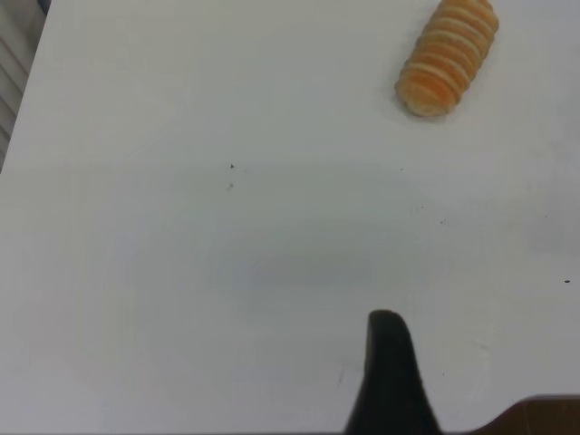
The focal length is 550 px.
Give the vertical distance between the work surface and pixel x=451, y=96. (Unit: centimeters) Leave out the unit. 2.7
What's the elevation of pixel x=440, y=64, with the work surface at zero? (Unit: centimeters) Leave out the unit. 3.8
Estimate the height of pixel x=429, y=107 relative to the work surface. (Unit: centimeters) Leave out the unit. 2.0
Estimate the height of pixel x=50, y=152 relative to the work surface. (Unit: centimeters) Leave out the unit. 0.0
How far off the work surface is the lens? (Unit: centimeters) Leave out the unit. 42.9
